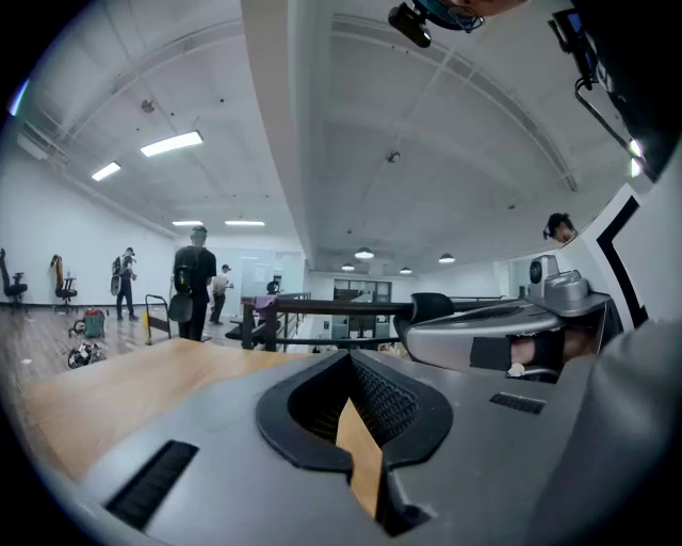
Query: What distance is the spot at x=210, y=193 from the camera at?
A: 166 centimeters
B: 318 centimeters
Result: B
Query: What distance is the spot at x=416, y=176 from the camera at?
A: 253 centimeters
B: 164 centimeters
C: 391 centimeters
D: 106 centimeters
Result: A
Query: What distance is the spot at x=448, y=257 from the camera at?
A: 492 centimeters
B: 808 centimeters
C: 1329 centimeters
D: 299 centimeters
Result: A
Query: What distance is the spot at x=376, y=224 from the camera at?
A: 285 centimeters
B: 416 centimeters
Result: B
